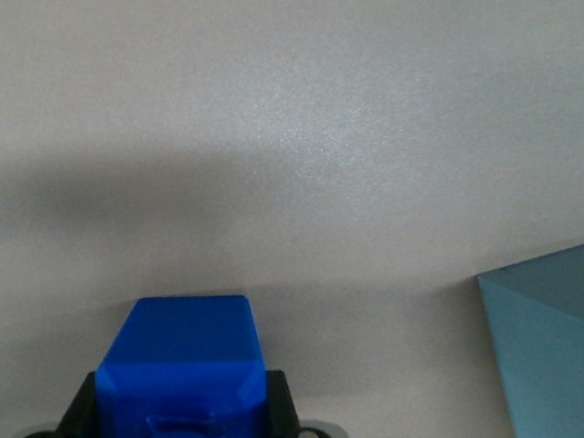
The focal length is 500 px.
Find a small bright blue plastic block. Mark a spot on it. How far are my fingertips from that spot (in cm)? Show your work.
Where the fingertips would meet: pixel (190, 383), depth ≈ 15.5 cm
Small bright blue plastic block: pixel (180, 379), depth ≈ 12.7 cm
Ahead = object depth - fingertip depth = 12.7 - 15.5 = -2.8 cm
Right of the fingertips ≈ -0.1 cm
Down from the fingertips ≈ -1.1 cm
Distance = sqrt(ahead^2 + right^2 + down^2) = sqrt((-2.8)^2 + (-0.1)^2 + (-1.1)^2) = 3.0 cm
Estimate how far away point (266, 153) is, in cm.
19.3
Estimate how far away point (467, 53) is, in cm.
19.2
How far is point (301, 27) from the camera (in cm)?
19.1
